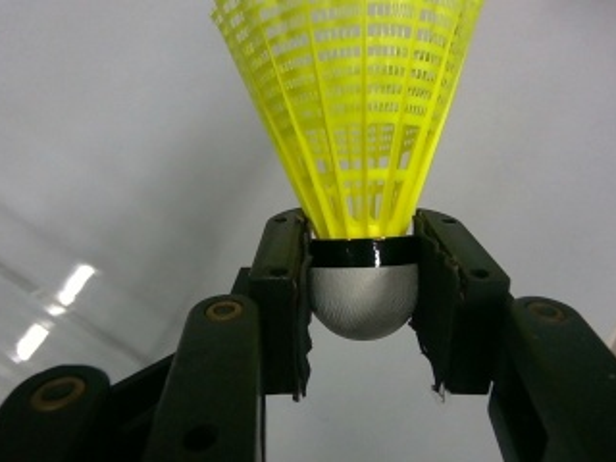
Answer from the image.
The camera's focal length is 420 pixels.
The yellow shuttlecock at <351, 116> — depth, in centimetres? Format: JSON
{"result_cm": 7.5}

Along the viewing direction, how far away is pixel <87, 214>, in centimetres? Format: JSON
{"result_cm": 23.5}

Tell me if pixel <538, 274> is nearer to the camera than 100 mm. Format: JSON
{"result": false}

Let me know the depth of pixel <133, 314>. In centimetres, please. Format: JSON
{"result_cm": 23.4}

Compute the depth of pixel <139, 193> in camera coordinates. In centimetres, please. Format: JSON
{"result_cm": 23.7}

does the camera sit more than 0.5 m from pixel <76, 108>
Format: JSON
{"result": false}

